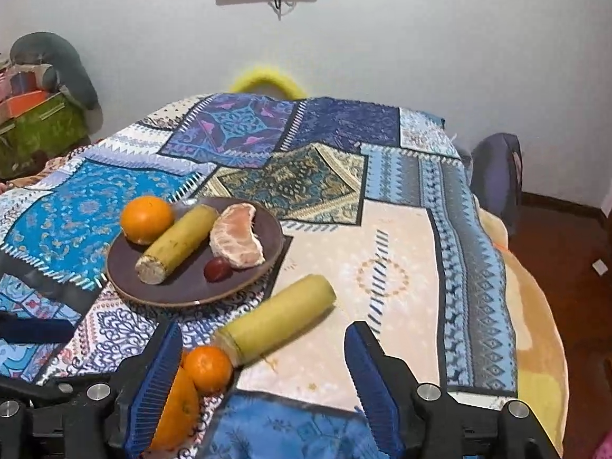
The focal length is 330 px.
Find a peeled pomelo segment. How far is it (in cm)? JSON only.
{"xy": [233, 240], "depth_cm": 32.5}
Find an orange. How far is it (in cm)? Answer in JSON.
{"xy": [149, 214], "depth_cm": 34.1}
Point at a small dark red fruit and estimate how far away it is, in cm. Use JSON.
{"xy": [216, 271], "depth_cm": 30.3}
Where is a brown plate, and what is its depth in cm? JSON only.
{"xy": [184, 288], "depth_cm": 30.4}
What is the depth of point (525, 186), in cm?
125.5
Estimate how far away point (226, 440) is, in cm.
20.2
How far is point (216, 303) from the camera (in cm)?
29.6
